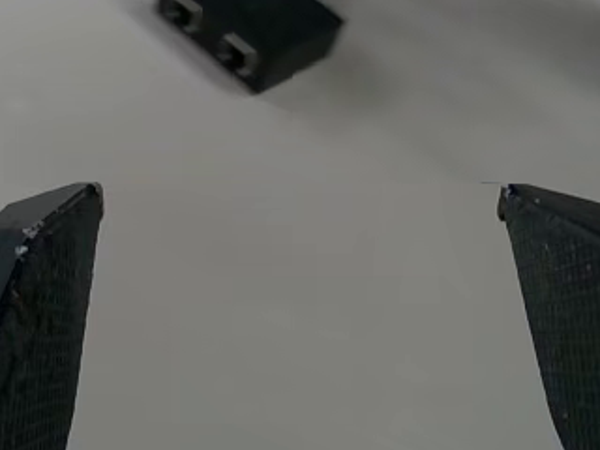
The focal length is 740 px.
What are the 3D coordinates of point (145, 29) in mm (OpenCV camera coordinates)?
(-55, -70, 255)

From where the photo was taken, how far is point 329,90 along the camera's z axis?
0.264 meters

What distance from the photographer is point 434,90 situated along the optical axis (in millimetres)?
280

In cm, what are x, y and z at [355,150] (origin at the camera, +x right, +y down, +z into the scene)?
(1.8, -2.5, 24.8)

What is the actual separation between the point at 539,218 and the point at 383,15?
221 millimetres

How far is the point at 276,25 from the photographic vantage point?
0.819 ft

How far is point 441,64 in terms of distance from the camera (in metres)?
0.291

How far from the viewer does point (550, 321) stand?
0.093 meters

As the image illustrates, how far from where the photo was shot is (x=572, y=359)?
3.42 inches

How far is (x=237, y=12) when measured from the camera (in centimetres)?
24.8

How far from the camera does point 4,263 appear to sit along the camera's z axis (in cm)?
6.9

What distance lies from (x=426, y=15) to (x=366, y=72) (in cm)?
5.2

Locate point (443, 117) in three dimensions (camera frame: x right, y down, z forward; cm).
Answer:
(5.2, -4.0, 27.2)

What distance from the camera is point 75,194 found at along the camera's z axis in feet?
0.300
